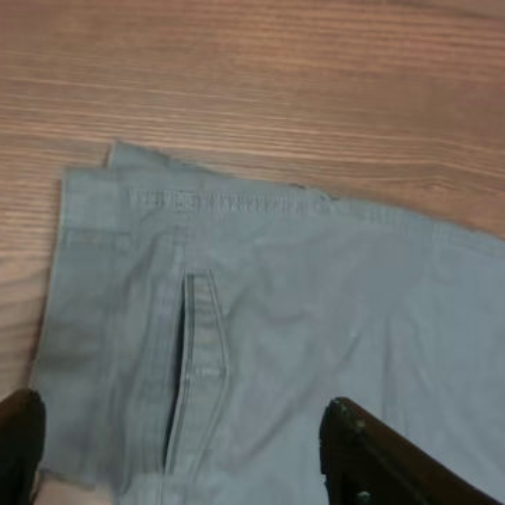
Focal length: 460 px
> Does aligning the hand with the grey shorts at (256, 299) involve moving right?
Yes
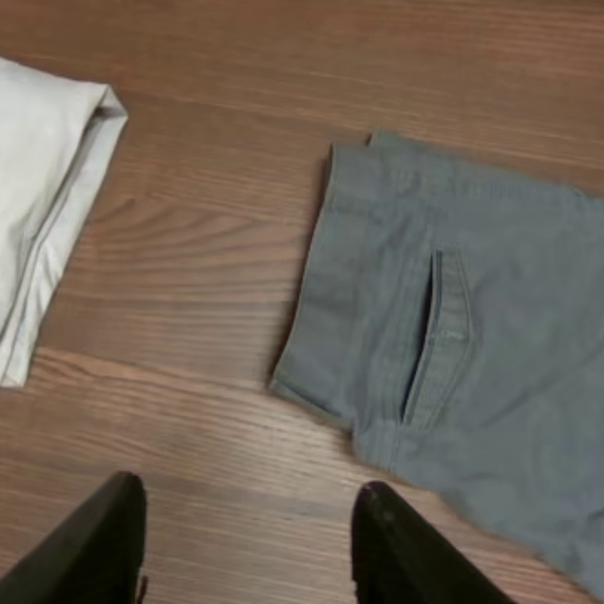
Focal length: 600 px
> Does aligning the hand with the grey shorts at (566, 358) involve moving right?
Yes
